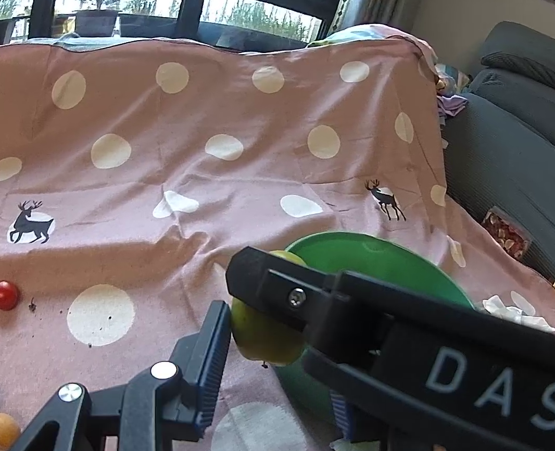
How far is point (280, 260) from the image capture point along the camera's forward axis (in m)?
0.10

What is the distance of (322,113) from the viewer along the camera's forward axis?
0.62m

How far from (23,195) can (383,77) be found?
2.299ft

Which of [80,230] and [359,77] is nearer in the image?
[80,230]

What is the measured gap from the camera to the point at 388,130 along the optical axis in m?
0.61

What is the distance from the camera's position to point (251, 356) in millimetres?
107

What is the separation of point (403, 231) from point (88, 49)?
26.48 inches

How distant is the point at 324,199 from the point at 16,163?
0.54m

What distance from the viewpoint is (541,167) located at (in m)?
0.58

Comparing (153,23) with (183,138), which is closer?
(183,138)

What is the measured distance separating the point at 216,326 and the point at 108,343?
0.20 m

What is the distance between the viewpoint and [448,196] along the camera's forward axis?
673 mm

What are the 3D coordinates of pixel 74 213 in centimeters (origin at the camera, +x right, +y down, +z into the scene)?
(-25.9, -1.6, 34.8)

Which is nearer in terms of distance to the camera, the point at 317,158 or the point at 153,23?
the point at 317,158

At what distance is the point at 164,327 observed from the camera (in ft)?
0.86

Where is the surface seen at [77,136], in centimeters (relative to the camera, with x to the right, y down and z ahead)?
(-33.0, -14.8, 44.0)

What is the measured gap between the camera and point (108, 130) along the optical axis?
45.7 centimetres

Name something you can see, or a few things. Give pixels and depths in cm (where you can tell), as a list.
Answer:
- bowl (362, 255): 33.4 cm
- grey sofa (518, 140): 63.9 cm
- red tomato (3, 295)
- pink polka-dot cloth (153, 182): 44.1 cm
